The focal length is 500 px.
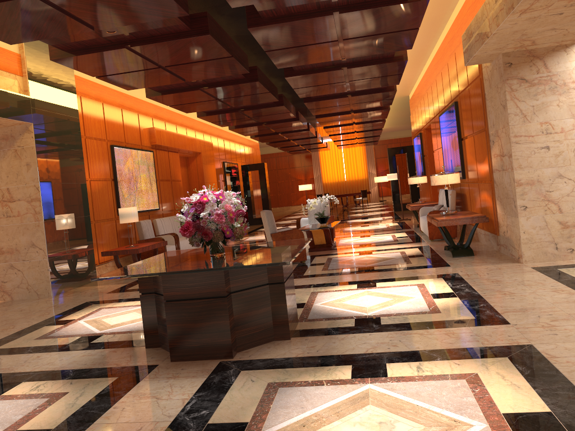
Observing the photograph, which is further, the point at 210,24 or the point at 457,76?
the point at 457,76

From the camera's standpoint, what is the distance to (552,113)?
633 centimetres

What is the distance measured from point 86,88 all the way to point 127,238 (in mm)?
3145

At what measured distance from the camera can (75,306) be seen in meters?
6.83

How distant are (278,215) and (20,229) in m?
18.6

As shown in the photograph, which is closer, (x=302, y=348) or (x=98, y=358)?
(x=302, y=348)

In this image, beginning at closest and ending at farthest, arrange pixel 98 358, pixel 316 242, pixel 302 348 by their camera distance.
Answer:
pixel 302 348 → pixel 98 358 → pixel 316 242

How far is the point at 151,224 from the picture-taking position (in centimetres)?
1075

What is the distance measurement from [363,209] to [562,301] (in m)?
18.8

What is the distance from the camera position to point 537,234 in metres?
6.40

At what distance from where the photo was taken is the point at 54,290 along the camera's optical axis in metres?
7.85

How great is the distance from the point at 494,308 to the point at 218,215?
2.63 m

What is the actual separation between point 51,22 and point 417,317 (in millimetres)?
4718

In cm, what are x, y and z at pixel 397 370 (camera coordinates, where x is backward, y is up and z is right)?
(-331, -116, 73)

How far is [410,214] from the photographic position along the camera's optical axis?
55.8 feet

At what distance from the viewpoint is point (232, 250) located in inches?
191

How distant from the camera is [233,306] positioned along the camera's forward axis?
159 inches

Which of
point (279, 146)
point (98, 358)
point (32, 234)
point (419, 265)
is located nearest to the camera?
point (98, 358)

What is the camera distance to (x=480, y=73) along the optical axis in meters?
7.48

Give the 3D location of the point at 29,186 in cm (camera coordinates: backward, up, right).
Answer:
(-781, 15, -405)

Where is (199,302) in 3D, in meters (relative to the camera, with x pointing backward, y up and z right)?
(-3.94, -0.85, -0.70)

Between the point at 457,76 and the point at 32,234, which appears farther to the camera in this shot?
the point at 457,76

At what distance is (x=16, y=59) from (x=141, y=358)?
5.73 metres
